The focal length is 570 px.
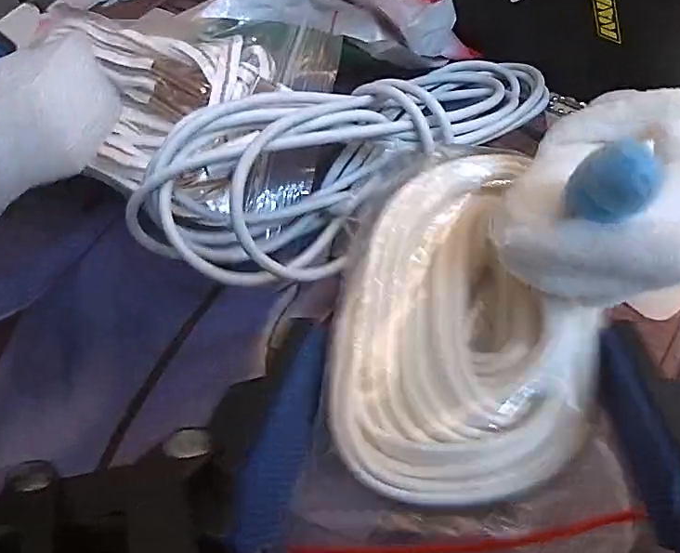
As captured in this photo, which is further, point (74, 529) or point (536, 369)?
point (536, 369)

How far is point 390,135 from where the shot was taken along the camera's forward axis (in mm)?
140

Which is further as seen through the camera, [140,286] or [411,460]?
[140,286]

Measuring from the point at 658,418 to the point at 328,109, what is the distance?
103 millimetres

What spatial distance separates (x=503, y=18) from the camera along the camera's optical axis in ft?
0.552

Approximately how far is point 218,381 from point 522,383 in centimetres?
7.4

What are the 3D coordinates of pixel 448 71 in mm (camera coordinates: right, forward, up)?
(33, 170, 65)

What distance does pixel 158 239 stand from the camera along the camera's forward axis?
13.2 centimetres

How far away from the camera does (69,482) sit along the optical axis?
0.080m

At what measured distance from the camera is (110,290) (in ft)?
0.514

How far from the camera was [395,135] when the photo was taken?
140 mm

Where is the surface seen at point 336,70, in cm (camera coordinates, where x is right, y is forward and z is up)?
(-0.2, 15.9, 5.9)

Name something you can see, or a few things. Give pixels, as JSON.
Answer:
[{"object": "bagged white rope coil", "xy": [455, 340]}]

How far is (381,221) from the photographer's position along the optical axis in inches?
4.76

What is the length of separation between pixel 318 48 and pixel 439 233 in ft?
0.253

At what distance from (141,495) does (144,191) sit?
0.219ft

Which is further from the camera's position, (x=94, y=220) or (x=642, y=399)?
(x=94, y=220)

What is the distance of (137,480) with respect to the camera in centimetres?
7.9
